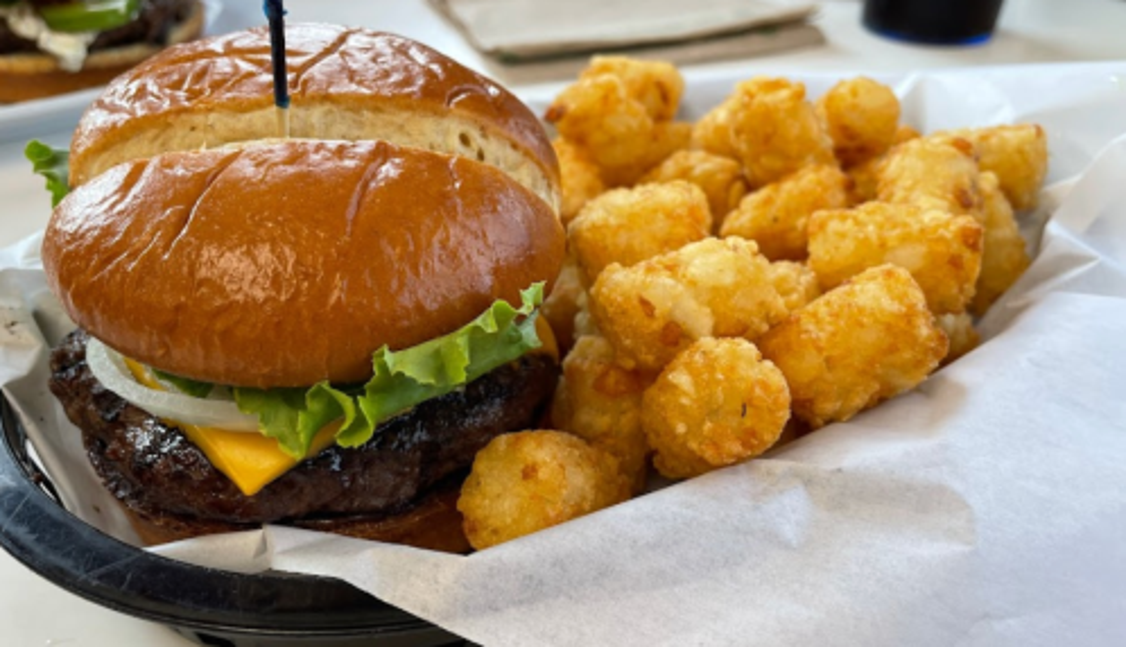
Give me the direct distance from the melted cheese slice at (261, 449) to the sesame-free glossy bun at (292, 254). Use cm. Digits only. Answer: 4.2
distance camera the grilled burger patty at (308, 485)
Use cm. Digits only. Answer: 31.1
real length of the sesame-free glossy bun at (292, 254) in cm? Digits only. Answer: 10.2
